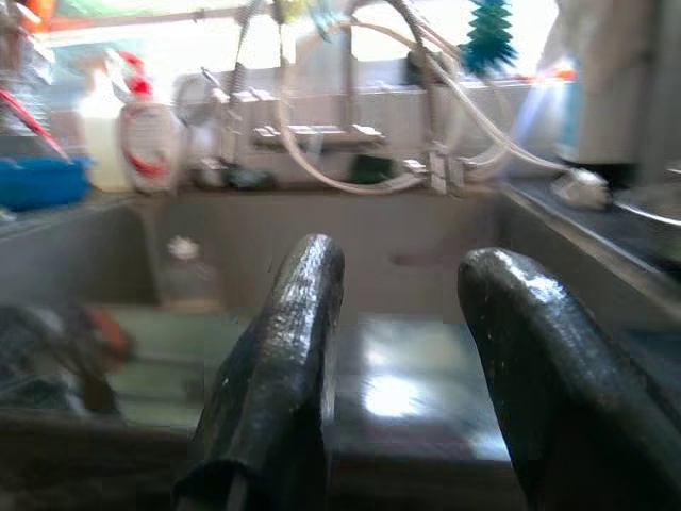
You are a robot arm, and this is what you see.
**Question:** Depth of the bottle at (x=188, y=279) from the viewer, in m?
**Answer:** Estimated at 0.577 m.

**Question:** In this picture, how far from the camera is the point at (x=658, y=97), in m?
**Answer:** The camera is 0.368 m from the point at (x=658, y=97).

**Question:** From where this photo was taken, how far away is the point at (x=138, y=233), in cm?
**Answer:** 62.0 cm from the camera.

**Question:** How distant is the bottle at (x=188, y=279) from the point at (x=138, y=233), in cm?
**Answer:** Estimated: 11.7 cm.

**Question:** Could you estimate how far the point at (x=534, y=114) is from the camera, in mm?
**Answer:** The depth is 548 mm.

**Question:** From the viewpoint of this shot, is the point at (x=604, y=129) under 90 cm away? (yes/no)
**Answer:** Yes.

